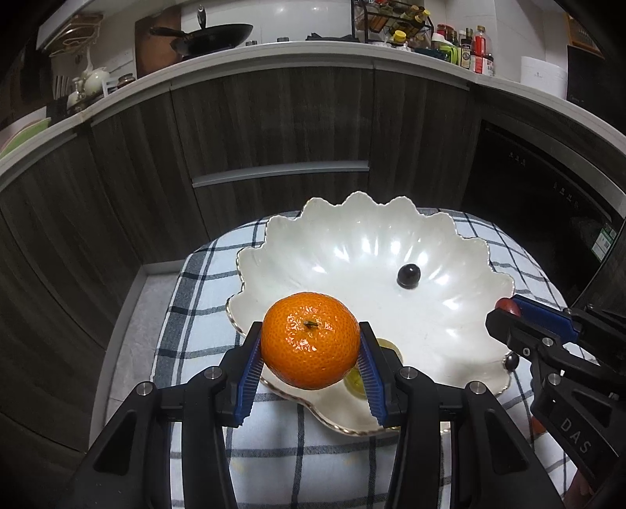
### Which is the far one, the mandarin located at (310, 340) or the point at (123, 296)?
the point at (123, 296)

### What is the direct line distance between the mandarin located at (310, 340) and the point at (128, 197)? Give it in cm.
94.2 cm

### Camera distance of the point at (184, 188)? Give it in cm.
70.7 cm

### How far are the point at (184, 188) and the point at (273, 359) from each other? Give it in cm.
79.9 cm

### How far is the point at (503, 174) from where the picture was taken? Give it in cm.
52.9 cm

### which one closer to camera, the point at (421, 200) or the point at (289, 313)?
the point at (289, 313)

